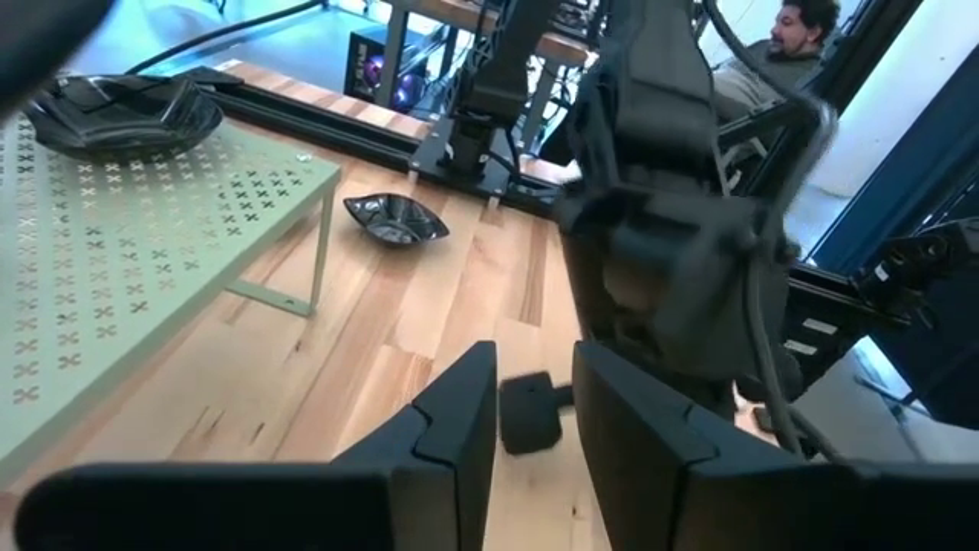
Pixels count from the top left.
[INFO] the glossy black plate at x=395, y=219 distance to camera: 52cm
[INFO] the glossy black plate at x=395, y=219 width (real): 8cm
[INFO] estimated 3D distance, the glossy black plate at x=395, y=219 to the glossy black dish at x=127, y=115: 27cm
[INFO] the glossy black dish at x=127, y=115 camera range: 26cm
